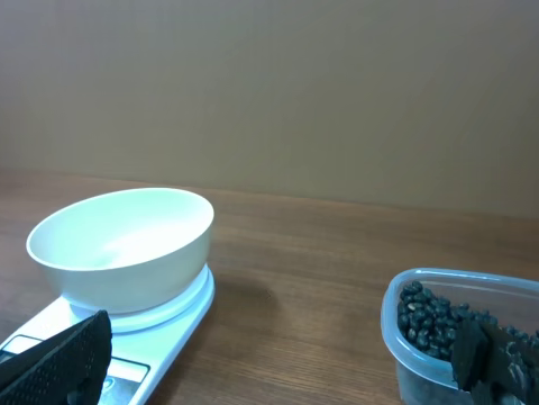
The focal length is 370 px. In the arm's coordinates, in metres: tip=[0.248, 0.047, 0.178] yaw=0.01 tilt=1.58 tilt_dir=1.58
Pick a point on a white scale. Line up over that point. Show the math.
White scale: pixel (151, 331)
Where the gripper would land: below the image
Error right in the image ~ -0.124 m
Error up in the image ~ 0.174 m
Image right, in the arm's axes = (cos(yaw), sin(yaw)) = (cos(0.01), sin(0.01)) = (1.000, 0.010)
Image up, in the arm's axes = (-sin(yaw), cos(yaw)) = (-0.010, 1.000)
Move = error right * image right + error up * image up = -0.124 * (1.000, 0.010) + 0.174 * (-0.010, 1.000) = (-0.126, 0.173) m
New position = tip + move = (0.248, 0.047) + (-0.126, 0.173) = (0.122, 0.220) m
Distance to move = sqrt((-0.126)**2 + 0.173**2) = 0.214 m
Lined up before the move (within 0.02 m)? 0.214 >= 0.02, so no
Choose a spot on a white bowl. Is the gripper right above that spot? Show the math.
White bowl: pixel (118, 248)
Where the gripper would land: below the image
Error right in the image ~ -0.191 m
Error up in the image ~ 0.273 m
Image right, in the arm's axes = (cos(yaw), sin(yaw)) = (cos(0.01), sin(0.01)) = (1.000, 0.010)
Image up, in the arm's axes = (-sin(yaw), cos(yaw)) = (-0.010, 1.000)
Move = error right * image right + error up * image up = -0.191 * (1.000, 0.010) + 0.273 * (-0.010, 1.000) = (-0.194, 0.271) m
New position = tip + move = (0.248, 0.047) + (-0.194, 0.271) = (0.054, 0.318) m
Distance to move = sqrt((-0.194)**2 + 0.271**2) = 0.333 m
Lined up (within 0.02 m)? 0.333 >= 0.02, so no
